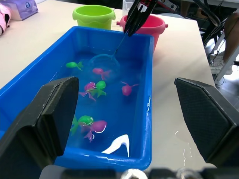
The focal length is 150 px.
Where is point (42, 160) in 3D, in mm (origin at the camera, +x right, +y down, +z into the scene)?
(-32, 30, 61)

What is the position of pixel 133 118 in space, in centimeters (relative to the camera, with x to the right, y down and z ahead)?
(2.3, 4.5, 22.1)

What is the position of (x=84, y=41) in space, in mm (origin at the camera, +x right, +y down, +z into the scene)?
(-79, -111, 344)

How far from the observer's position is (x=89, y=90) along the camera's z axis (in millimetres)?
261

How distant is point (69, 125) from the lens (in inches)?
3.12

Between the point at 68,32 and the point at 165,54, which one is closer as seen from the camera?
the point at 68,32

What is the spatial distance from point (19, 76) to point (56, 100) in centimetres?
17.1

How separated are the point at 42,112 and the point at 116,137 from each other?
0.502 ft

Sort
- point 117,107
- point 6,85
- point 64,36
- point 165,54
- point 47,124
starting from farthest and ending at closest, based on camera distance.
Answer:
point 165,54, point 64,36, point 117,107, point 6,85, point 47,124

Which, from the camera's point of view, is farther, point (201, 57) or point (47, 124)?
point (201, 57)

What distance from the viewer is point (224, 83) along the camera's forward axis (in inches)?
55.53

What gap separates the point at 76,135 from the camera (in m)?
0.194

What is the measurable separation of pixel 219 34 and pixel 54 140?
188.2cm

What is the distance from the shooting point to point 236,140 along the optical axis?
0.182 ft

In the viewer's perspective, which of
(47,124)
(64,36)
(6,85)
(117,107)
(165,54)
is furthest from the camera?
(165,54)

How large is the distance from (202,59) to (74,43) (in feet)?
1.146

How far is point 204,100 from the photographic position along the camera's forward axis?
67 mm

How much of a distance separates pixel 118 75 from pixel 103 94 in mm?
64

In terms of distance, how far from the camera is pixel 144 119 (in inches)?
5.71

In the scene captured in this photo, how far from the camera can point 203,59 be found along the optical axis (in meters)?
0.411

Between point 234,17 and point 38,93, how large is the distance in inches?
57.51

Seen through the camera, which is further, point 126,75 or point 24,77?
point 126,75

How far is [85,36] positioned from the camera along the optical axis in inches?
13.31
